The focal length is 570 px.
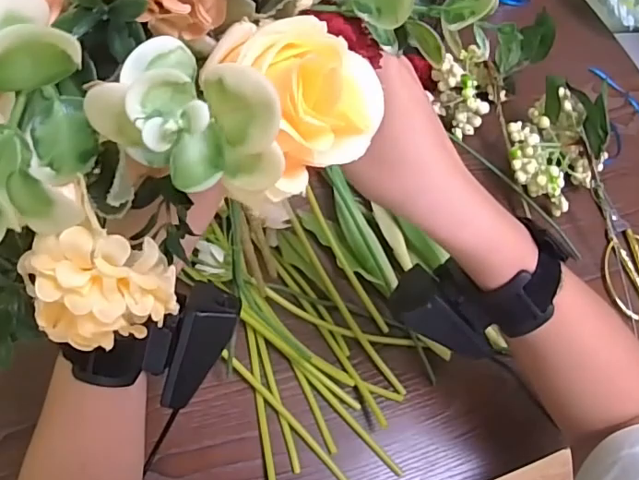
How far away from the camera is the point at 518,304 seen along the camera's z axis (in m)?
0.274

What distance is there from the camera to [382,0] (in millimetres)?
170

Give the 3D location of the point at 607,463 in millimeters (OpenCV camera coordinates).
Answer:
(173, 120, 278)

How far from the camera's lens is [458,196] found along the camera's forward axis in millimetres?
259

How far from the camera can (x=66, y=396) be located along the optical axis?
0.262m

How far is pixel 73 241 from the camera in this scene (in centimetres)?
13.4

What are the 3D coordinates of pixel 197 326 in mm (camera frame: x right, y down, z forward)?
(-60, 43, 278)

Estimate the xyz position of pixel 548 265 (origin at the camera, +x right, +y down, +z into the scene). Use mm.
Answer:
(119, 12, 275)

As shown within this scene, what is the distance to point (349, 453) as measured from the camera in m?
0.391

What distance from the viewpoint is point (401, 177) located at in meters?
0.252

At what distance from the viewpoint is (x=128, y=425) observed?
28.8cm

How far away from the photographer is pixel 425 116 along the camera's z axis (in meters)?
0.252
